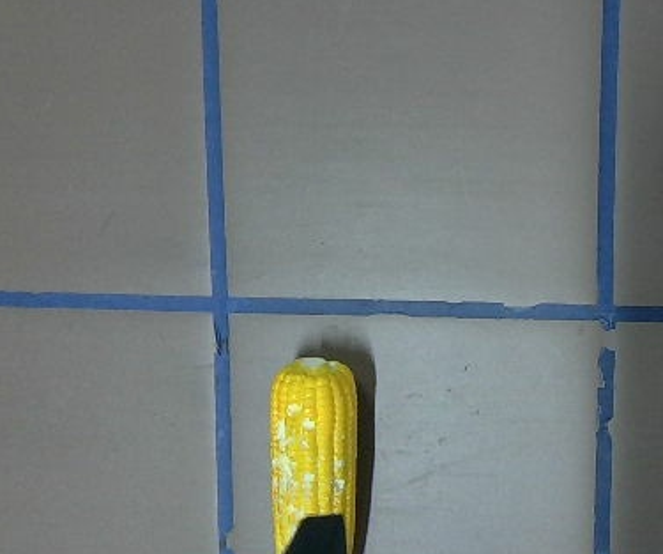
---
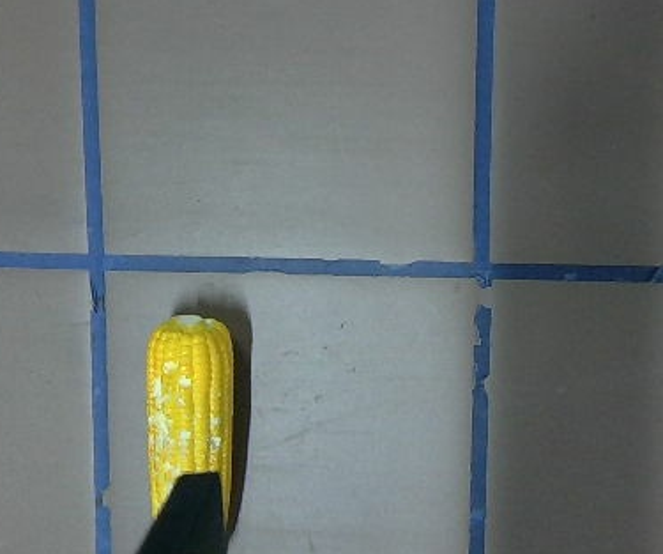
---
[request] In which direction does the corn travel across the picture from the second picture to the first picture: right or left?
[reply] Right
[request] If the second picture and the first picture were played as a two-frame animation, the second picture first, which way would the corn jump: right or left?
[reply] Right
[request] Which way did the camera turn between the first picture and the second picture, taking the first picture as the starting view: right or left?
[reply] Right
